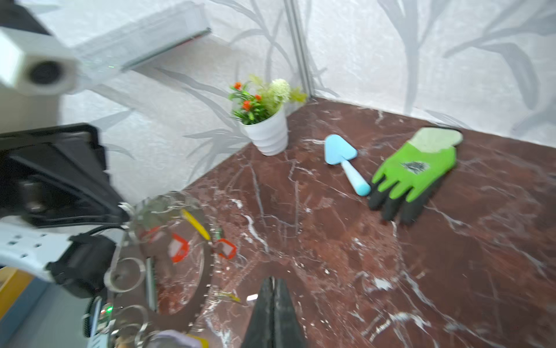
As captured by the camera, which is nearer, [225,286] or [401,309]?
[401,309]

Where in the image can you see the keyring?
(208,271)

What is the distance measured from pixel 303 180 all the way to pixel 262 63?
1.499 feet

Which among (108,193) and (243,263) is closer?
(108,193)

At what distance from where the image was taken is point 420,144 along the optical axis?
1.366ft

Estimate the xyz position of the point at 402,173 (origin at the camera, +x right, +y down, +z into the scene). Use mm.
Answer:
(254, -4, 375)

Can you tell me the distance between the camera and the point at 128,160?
0.62m

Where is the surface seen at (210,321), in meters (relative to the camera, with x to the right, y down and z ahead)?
(-0.101, 0.230, 0.329)

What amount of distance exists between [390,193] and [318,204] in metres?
0.14

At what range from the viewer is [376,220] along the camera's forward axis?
0.35 metres

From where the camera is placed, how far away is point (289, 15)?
0.66 metres

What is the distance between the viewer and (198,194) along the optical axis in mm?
595

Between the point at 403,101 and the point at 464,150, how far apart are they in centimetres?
20.6

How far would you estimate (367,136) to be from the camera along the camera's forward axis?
508 millimetres

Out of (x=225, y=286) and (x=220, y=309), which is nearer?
(x=220, y=309)

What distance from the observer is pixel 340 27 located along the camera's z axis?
0.57 meters

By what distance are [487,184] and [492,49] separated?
0.23m

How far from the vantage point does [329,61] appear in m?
0.67
